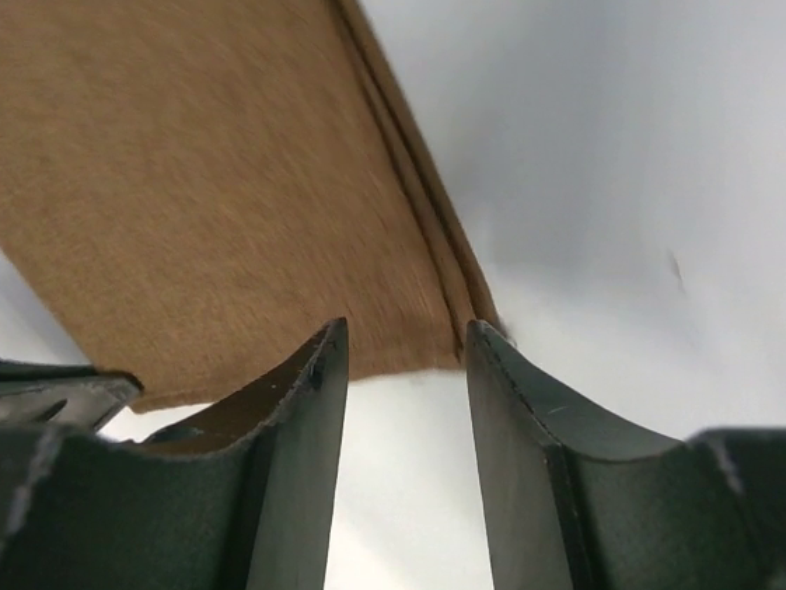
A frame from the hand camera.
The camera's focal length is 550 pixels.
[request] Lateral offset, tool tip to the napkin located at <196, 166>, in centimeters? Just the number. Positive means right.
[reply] -8.2
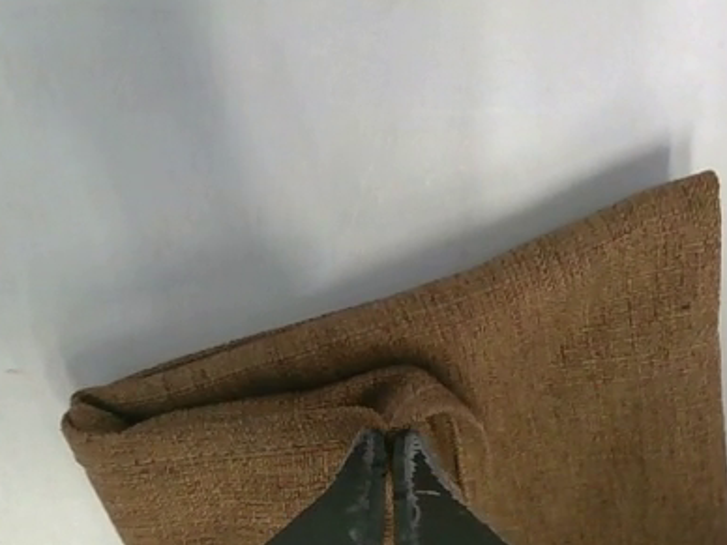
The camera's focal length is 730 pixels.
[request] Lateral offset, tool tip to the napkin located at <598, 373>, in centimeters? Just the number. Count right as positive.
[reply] 4.9
